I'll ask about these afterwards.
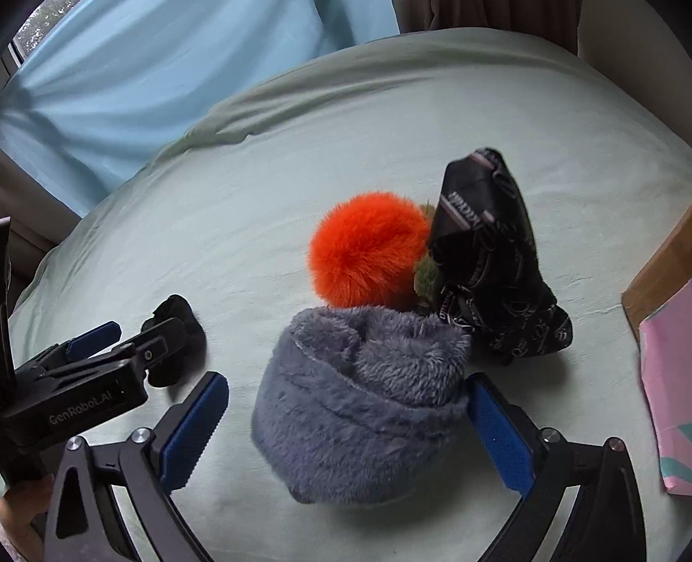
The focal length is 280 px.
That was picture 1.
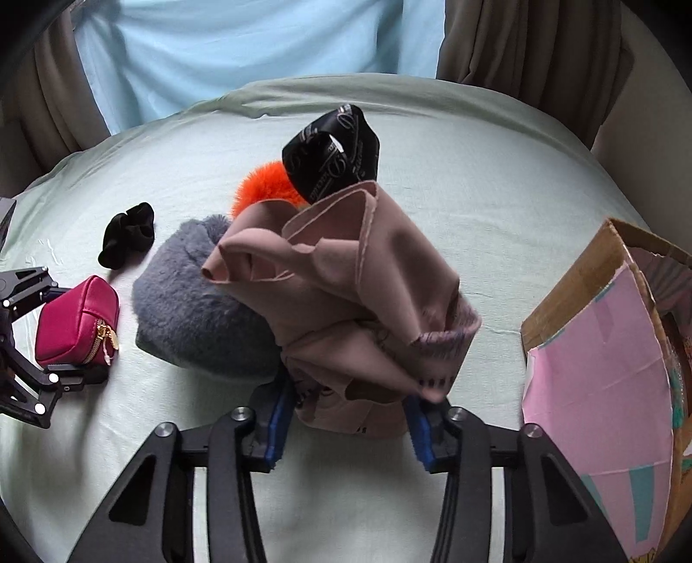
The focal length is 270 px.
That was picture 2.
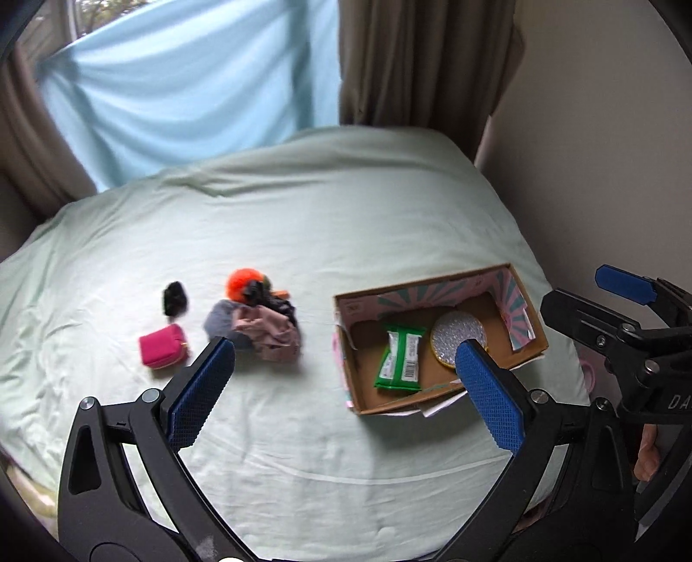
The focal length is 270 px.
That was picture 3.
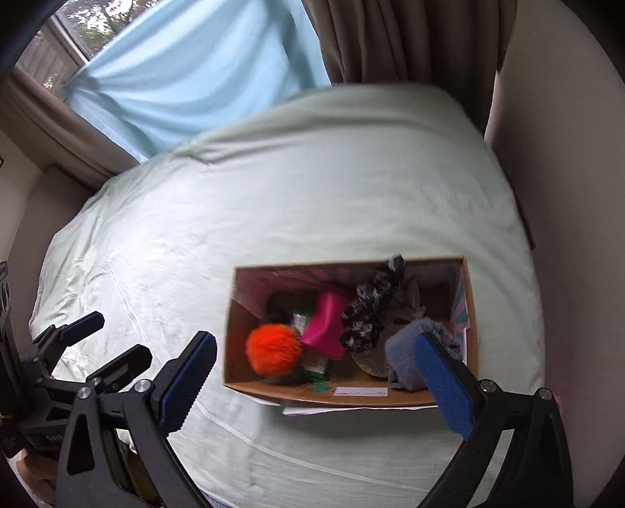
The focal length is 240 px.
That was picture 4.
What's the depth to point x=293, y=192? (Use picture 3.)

~0.631m.

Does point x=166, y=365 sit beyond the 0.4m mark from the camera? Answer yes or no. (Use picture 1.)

No.

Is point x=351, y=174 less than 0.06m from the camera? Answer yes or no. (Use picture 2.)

No.

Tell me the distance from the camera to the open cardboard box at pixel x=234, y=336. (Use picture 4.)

~0.316m.

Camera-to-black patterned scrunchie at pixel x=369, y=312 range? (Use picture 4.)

~0.276m.

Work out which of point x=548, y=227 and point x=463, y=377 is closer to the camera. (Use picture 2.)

Point x=463, y=377.

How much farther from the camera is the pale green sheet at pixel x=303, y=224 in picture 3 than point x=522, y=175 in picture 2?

0.316m.

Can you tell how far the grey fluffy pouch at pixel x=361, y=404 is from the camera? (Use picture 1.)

~0.082m.

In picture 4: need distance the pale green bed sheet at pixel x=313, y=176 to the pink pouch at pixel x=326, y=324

~0.322m.

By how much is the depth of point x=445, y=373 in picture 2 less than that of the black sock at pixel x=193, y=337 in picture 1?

0.114m.

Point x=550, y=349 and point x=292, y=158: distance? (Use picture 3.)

~0.764m.

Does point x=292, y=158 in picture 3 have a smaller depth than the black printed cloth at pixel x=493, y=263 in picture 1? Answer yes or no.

No.

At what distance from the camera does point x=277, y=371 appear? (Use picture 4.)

~0.289m.

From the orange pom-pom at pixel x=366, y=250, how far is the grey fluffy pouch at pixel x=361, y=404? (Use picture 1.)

~0.074m.

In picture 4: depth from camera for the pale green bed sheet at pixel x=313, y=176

~0.485m.

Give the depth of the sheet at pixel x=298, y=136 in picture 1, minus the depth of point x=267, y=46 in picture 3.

-0.333m.

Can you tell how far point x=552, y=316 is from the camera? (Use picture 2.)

~0.113m.

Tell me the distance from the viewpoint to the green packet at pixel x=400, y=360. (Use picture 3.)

~0.388m.

